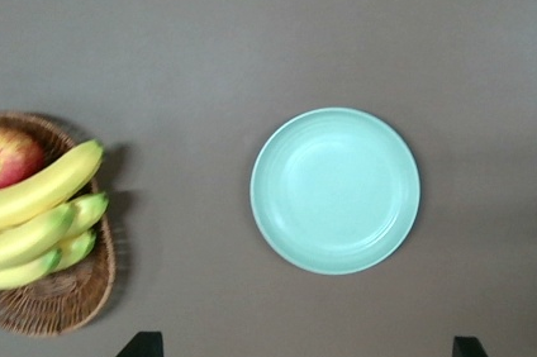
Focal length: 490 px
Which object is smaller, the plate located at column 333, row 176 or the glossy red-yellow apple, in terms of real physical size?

the glossy red-yellow apple

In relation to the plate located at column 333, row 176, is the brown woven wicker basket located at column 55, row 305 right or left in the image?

left

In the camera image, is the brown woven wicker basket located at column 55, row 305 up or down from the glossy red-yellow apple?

down

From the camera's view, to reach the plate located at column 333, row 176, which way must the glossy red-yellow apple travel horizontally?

right

